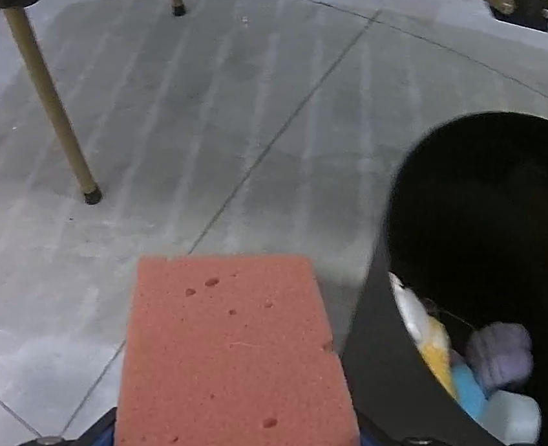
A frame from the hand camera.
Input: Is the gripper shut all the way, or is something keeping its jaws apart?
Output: It isn't shut all the way, as its jaws seem to be held apart by a block between them.
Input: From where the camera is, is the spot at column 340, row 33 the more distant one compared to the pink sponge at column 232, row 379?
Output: yes
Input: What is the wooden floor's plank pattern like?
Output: The floor isn't wooden planks; it's grey and tiled.
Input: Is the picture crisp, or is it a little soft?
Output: It's a little soft, with fine details looking slightly blurred.
